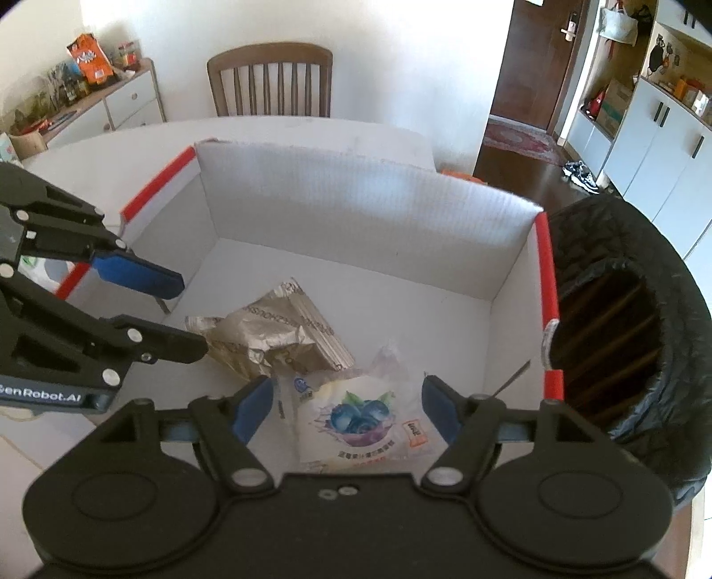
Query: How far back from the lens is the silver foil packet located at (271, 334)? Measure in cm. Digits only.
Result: 20.3
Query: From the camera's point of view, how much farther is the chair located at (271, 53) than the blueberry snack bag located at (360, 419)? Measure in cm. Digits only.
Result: 66.9
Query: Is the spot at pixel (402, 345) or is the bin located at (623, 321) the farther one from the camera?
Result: bin located at (623, 321)
